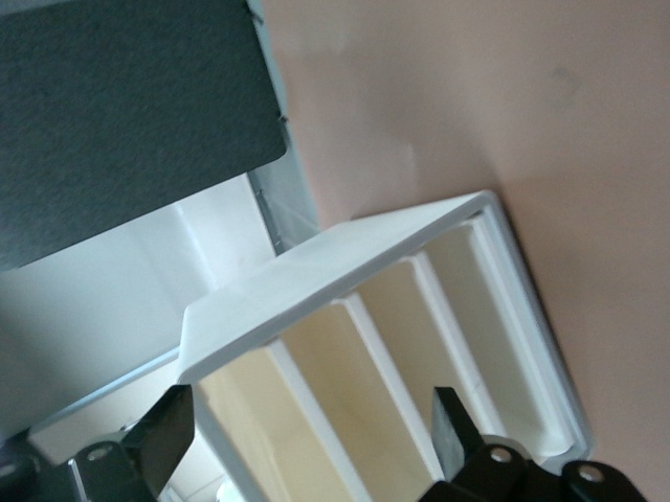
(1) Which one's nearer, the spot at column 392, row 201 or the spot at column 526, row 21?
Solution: The spot at column 526, row 21
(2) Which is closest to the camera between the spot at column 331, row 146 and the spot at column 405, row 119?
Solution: The spot at column 405, row 119
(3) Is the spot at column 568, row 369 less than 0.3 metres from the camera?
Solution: No
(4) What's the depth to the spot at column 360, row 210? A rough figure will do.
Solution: 0.62 metres
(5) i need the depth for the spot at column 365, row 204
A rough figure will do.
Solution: 0.59 metres
